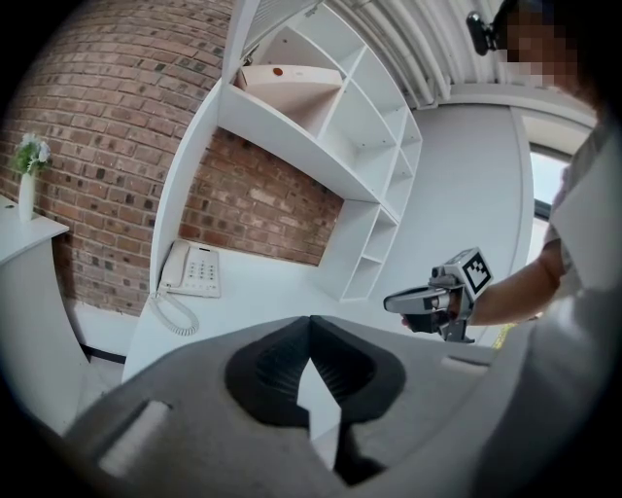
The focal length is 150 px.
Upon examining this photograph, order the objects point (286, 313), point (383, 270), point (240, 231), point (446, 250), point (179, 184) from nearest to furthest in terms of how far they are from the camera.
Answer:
1. point (179, 184)
2. point (286, 313)
3. point (240, 231)
4. point (446, 250)
5. point (383, 270)

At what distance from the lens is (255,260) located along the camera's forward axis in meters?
0.611

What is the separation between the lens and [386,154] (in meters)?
0.614

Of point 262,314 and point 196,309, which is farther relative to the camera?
point 262,314

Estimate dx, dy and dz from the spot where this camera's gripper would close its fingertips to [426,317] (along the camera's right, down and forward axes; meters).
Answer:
(0.200, 0.075, 0.101)

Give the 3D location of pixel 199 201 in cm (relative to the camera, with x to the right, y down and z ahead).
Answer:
(-43.5, -17.5, 48.2)

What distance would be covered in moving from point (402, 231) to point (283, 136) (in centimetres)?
100.9

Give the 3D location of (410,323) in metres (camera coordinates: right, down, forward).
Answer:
(0.187, 0.144, 0.226)

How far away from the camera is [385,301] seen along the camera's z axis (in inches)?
9.08

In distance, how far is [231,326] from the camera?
0.300m

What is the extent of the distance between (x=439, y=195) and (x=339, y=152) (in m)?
0.810

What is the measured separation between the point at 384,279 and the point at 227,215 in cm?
107.2

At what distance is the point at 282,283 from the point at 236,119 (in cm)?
63.0

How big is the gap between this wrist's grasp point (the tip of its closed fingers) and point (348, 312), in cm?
59.1

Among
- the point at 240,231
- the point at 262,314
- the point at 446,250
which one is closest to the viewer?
the point at 262,314

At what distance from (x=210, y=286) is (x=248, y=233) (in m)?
0.331

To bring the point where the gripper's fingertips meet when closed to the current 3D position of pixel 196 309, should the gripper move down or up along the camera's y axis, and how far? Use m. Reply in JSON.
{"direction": "down", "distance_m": 0.099}

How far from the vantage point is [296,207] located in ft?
2.416

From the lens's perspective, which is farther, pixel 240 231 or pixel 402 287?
pixel 402 287

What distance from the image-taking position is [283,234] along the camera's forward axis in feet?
2.440

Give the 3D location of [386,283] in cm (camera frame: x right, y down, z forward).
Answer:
(55.6, 27.4, 100.0)

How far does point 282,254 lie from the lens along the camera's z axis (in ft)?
2.545

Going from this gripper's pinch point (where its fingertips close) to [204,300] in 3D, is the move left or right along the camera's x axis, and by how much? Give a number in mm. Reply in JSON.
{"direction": "left", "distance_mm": 291}

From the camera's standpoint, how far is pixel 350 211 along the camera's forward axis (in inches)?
29.45

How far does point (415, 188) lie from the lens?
3.182ft

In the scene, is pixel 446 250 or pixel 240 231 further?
pixel 446 250

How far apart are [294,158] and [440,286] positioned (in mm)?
585
